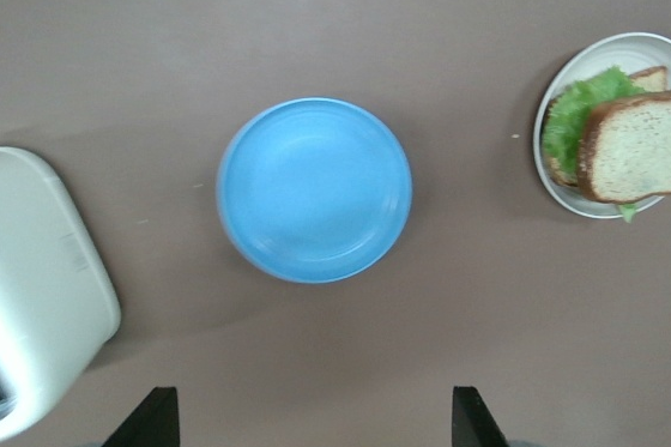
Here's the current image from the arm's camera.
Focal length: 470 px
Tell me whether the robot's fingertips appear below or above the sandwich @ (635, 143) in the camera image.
In the camera image, the robot's fingertips are below the sandwich @ (635, 143).

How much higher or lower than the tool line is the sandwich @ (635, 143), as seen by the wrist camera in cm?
Go 11.3 centimeters up.

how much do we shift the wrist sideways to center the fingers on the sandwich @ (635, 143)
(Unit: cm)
It's 29.8 centimeters right.

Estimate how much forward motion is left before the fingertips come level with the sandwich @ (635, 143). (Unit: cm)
Around 30.7 centimeters to go.

